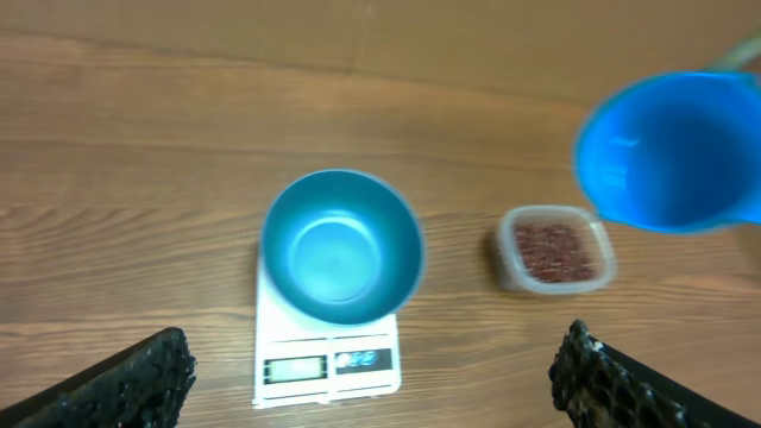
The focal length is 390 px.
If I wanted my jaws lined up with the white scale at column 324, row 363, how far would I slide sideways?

6.2 cm to the left

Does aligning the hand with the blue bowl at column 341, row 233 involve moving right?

nope

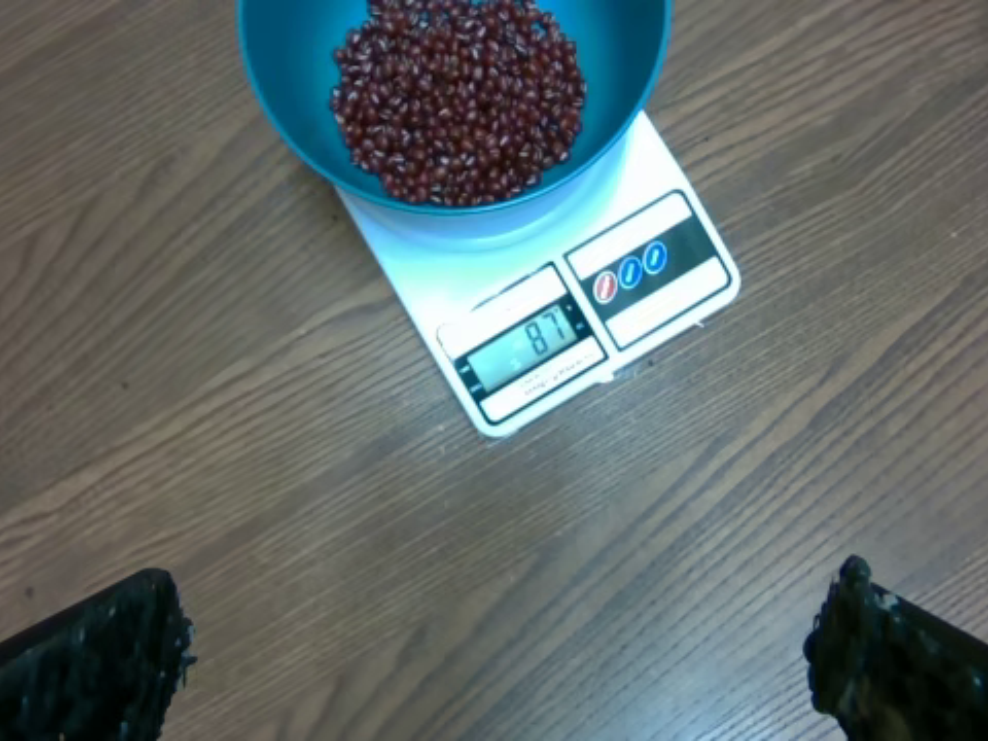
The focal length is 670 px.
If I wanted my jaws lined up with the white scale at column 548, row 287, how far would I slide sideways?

1.8 cm to the right

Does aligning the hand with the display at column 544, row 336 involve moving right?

yep

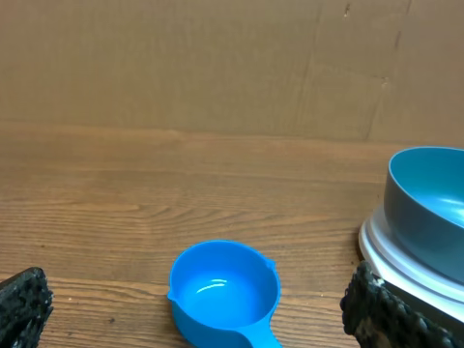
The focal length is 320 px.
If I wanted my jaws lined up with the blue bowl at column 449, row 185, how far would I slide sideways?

27.7 cm to the right

